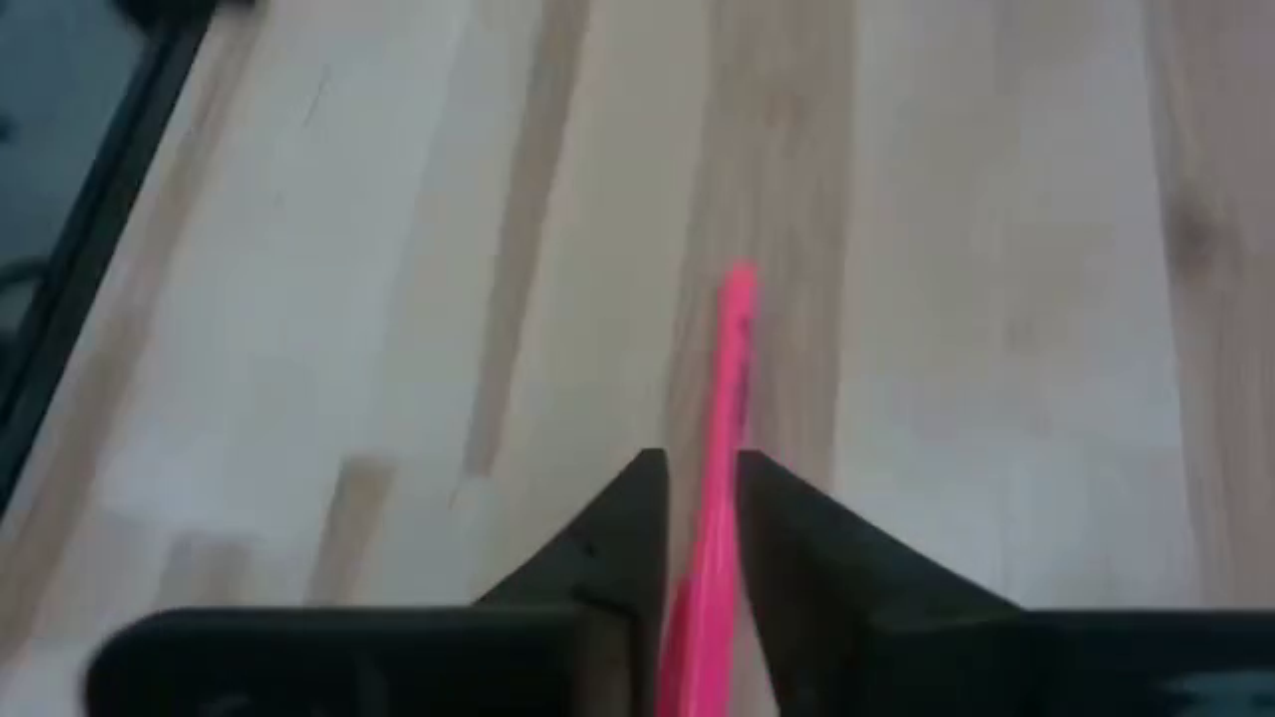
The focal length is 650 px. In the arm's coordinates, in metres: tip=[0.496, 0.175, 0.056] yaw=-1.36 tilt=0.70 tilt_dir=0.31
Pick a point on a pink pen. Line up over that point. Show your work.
Pink pen: at (712, 469)
Going straight down, the gripper lands at: (702, 514)
Offset right in the image: about 0.003 m
Offset up in the image: about 0.012 m
Image right, in the arm's axes = (cos(yaw), sin(yaw)) = (cos(-1.36), sin(-1.36)) = (0.209, -0.978)
Image up, in the arm's axes = (-sin(yaw), cos(yaw)) = (0.978, 0.209)
Move = offset right * image right + offset up * image up = 0.003 * (0.209, -0.978) + 0.012 * (0.978, 0.209) = (0.012, 0.000) m
Target = tip + move = (0.496, 0.175) + (0.012, 0.000) = (0.508, 0.175) m
Distance to move = sqrt(0.012^2 + 0.000^2) = 0.012 m
Lined up before moving (within 0.02 m)? 0.012 < 0.02, so yes
